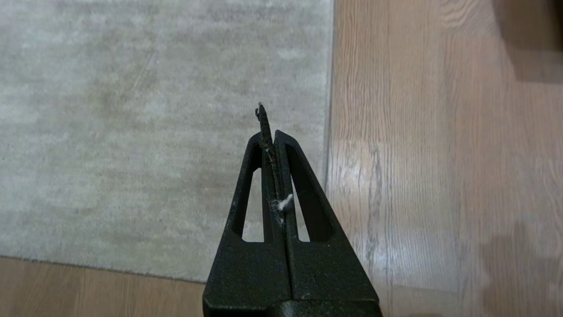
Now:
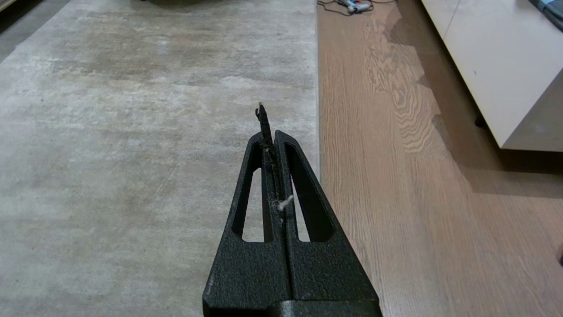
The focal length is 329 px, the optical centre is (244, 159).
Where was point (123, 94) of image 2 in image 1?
out of view
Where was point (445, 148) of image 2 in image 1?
[494, 20]
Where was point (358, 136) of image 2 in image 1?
[385, 4]
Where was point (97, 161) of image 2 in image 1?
[57, 46]
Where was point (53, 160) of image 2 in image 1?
[3, 46]
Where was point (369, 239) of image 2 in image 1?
[383, 140]
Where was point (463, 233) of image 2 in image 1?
[492, 133]
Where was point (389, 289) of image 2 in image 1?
[399, 197]
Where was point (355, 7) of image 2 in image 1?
out of view
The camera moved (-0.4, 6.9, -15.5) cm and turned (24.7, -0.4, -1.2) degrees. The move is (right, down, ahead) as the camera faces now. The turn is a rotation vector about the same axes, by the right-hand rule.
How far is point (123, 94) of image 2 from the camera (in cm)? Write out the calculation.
Match in image 1: out of view, so can't triangulate
Depth by eye ≈ 125.9 cm
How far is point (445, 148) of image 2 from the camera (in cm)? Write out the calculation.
Match in image 1: (494, 20)
Lens distortion: small
Corrected for the turn = (494, 20) rotated by (-24.7, 0.4, 1.2) degrees = (480, 174)
Shift in x = 480 - 445 = 35 px
Pixels from centre = 480 - 244 = 236 px
Depth = (focal length · move right - pixels from centre · move ahead) / shift = (329 · (-0.4) - 236 · (-15.5)) / 35 = (-131.6 - (-3658)) / 35 = 3526.4 / 35 = 100.8 cm
